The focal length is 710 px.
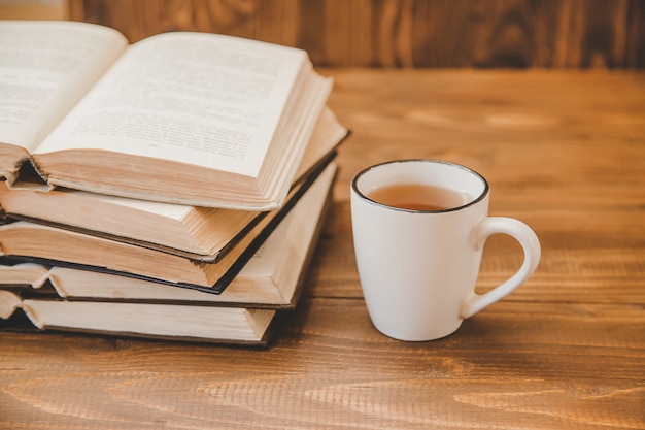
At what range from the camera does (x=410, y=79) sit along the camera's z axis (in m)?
1.25

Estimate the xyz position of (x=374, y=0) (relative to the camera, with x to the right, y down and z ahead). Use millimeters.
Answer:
(97, -398, 1310)

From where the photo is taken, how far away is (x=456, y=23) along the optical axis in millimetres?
1323

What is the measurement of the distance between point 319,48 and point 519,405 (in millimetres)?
984

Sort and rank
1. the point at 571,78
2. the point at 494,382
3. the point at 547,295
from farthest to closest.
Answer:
the point at 571,78 → the point at 547,295 → the point at 494,382

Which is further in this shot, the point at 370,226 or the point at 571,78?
the point at 571,78

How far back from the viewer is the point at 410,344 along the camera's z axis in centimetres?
57

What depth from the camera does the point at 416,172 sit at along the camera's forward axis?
1.95 ft

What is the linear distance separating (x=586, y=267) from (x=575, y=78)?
26.2 inches

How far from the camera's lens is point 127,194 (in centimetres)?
54

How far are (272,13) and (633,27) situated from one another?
0.67 meters

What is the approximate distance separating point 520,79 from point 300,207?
28.2 inches

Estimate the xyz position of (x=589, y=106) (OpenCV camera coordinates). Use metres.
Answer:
(0.42, -0.17, 1.10)

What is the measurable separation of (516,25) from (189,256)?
101 centimetres

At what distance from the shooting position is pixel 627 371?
1.74 ft

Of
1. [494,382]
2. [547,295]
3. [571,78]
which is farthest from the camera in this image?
[571,78]

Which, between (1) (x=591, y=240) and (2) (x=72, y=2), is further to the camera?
(2) (x=72, y=2)

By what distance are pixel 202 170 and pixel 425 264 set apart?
7.1 inches

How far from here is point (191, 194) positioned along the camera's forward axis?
21.0 inches

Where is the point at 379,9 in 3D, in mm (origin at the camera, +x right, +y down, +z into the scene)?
(107, -385, 1324)

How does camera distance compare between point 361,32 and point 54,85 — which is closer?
point 54,85

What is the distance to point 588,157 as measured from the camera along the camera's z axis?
92 cm

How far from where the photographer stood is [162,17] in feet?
4.49
